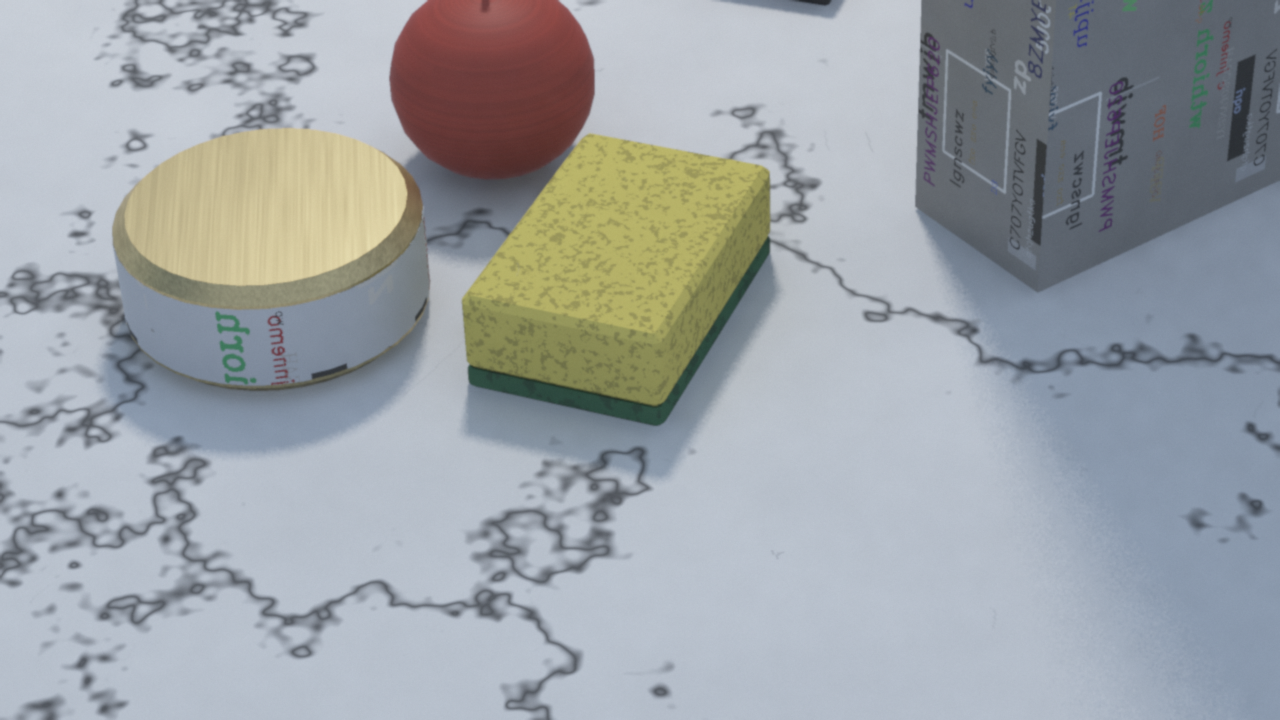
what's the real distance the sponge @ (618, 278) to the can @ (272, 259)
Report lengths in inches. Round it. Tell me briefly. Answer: distance from the sponge @ (618, 278) to the can @ (272, 259) is roughly 4 inches
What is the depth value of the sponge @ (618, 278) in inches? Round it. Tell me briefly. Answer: The range from the camera to the sponge @ (618, 278) is 30 inches.
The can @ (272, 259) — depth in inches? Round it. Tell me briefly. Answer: In this image, the depth of the can @ (272, 259) is roughly 30 inches.
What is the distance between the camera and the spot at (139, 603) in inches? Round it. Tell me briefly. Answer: The spot at (139, 603) is at a depth of 28 inches.
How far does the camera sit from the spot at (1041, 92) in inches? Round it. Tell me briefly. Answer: The spot at (1041, 92) has a depth from the camera of 30 inches.
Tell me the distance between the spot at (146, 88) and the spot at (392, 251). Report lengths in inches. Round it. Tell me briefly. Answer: distance from the spot at (146, 88) to the spot at (392, 251) is roughly 7 inches
